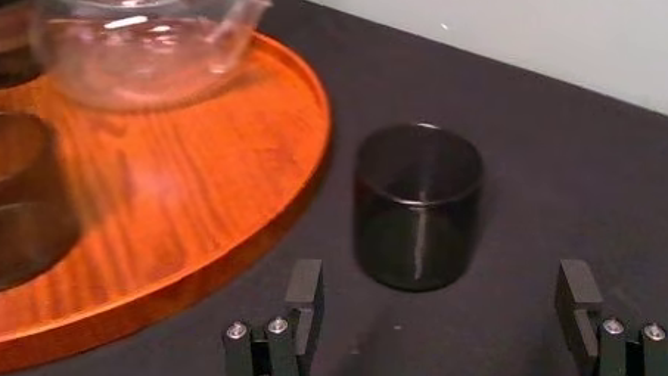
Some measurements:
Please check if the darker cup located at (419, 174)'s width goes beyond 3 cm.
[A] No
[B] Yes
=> [B] Yes
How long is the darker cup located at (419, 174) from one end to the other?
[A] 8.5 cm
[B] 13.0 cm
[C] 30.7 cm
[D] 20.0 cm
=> [A] 8.5 cm
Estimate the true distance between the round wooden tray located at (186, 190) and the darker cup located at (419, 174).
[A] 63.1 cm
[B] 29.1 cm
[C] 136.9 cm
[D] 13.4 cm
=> [D] 13.4 cm
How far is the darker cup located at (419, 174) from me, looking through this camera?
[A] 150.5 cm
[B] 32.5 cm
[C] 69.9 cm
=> [B] 32.5 cm
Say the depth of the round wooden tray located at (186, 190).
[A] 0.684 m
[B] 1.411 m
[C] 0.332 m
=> [C] 0.332 m
